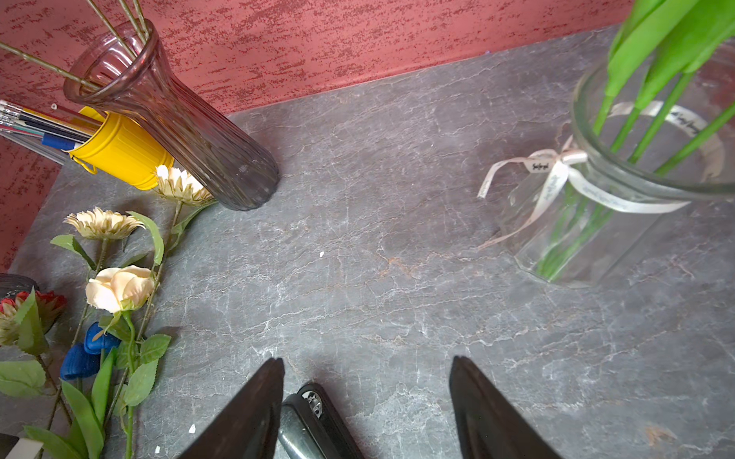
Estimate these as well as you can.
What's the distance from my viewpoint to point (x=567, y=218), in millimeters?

Approximately 189 mm.

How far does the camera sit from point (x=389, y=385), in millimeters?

Approximately 279 mm.

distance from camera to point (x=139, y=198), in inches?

Approximately 19.1 in.

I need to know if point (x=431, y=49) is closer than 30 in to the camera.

Yep.

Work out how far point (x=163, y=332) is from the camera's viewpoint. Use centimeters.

Approximately 36.8 cm.

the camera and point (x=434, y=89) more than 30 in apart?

Nope.

